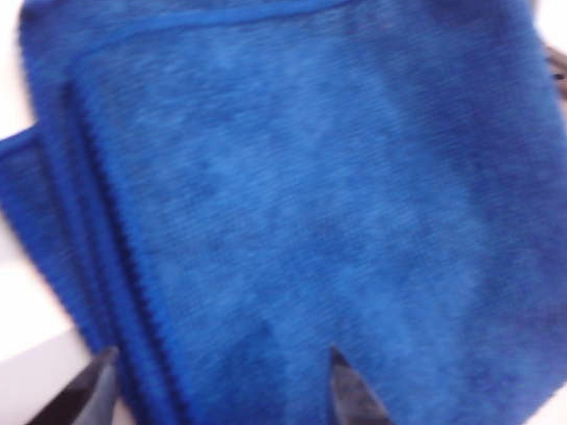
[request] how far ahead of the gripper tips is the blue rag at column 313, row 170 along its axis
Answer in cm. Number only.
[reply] 5.6
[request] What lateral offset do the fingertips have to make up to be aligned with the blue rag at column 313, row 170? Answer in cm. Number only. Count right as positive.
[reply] 2.2
